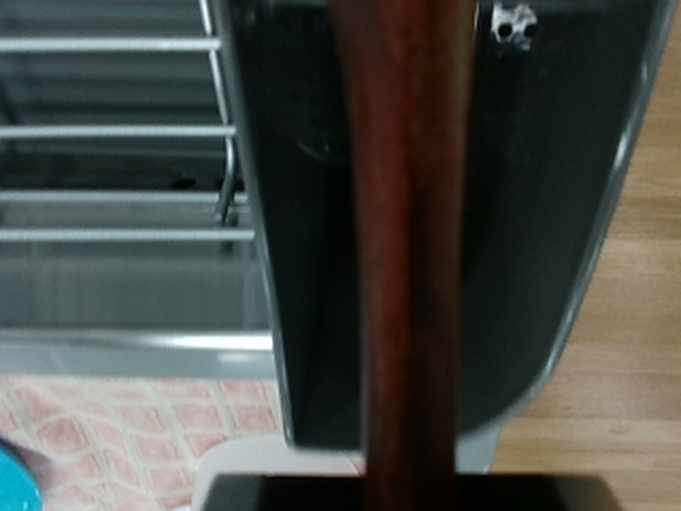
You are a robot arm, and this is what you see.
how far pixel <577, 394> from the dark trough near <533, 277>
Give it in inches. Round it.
12
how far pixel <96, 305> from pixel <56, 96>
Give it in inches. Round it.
3
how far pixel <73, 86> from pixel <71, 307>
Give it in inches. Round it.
3
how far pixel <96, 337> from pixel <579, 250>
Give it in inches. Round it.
5
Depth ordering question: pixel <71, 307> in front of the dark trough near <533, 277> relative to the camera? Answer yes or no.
no
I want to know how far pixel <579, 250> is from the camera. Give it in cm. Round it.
11
